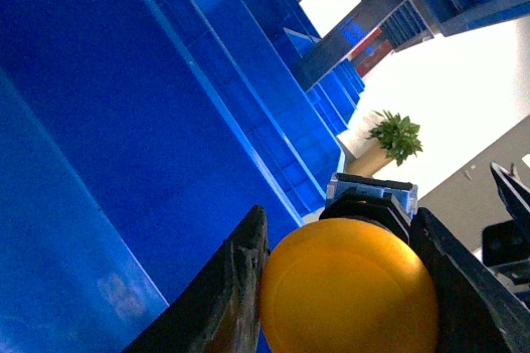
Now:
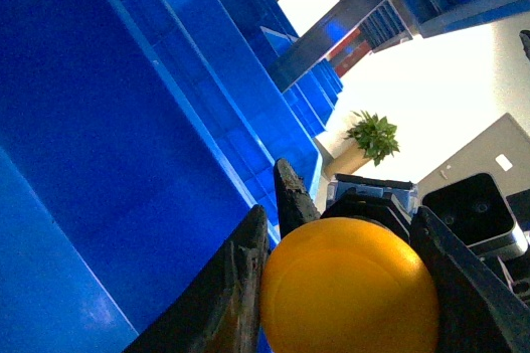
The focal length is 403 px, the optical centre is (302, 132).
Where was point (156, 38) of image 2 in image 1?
[187, 41]
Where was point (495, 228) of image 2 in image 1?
moved
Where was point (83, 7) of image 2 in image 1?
[127, 14]
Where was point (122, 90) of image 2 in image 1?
[161, 89]
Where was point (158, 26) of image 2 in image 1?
[189, 30]
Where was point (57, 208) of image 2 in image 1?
[103, 198]
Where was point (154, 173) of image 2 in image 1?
[190, 165]
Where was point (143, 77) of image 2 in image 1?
[180, 77]
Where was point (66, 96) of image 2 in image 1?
[111, 95]
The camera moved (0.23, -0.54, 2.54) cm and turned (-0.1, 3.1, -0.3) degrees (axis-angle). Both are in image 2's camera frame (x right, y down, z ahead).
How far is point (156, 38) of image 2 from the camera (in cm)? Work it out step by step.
Match in image 1: (187, 41)
Lens distortion: small
Without the rotation = (187, 41) rotated by (0.1, -3.1, 0.3) degrees = (163, 38)
Shift in x = 163 - 156 = 7 px, too small to triangulate
Depth ~ 53.8 cm
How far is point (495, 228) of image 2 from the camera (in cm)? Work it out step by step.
Match in image 1: it moved, so can't triangulate
Depth ~ 18.5 cm
